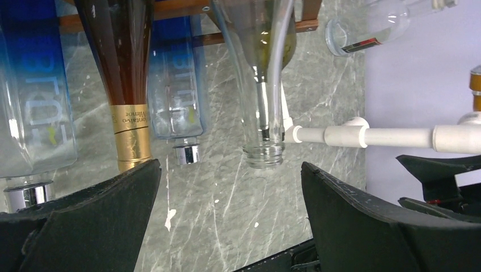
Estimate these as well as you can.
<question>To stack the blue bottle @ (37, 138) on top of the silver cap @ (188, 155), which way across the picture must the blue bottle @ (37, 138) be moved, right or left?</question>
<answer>Right.</answer>
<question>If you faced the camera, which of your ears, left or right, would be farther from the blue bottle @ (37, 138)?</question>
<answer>Left.</answer>
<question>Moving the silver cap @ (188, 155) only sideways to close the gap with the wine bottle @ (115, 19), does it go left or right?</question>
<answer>Left.</answer>
